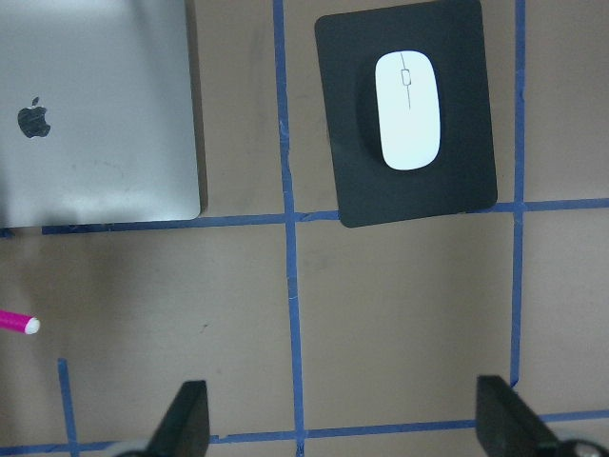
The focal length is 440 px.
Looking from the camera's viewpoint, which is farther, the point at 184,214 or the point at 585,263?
the point at 585,263

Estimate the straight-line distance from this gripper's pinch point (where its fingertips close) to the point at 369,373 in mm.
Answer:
340

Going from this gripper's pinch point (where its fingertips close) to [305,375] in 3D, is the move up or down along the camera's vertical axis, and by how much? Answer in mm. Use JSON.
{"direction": "down", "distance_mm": 101}

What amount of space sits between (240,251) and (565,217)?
34.3cm

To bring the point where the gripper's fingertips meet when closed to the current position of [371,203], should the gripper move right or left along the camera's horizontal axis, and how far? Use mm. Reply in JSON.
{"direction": "right", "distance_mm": 55}

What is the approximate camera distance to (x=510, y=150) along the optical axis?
452 millimetres

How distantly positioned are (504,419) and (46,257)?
1.504 feet

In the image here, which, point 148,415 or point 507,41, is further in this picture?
point 148,415

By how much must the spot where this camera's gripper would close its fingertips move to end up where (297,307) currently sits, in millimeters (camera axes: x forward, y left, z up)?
(307, 21, -26)

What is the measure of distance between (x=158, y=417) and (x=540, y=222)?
0.458 meters

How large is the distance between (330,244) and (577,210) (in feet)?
0.858

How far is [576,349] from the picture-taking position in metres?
0.486

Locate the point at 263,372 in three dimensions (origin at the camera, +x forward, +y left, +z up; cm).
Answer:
(47.6, 4.7, -15.5)

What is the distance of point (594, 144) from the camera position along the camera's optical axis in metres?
0.455

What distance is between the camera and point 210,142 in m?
0.440

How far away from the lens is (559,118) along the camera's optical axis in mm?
450

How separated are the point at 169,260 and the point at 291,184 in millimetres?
148

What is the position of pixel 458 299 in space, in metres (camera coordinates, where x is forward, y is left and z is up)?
(0.472, -0.162, -0.076)

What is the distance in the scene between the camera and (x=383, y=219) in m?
0.456

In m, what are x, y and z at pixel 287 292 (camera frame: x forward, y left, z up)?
(0.464, 0.020, -0.067)

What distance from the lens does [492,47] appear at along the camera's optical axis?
438mm

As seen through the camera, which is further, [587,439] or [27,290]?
[587,439]

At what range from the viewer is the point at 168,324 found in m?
0.464

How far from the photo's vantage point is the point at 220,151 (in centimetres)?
44.2

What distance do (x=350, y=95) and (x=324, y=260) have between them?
168 mm
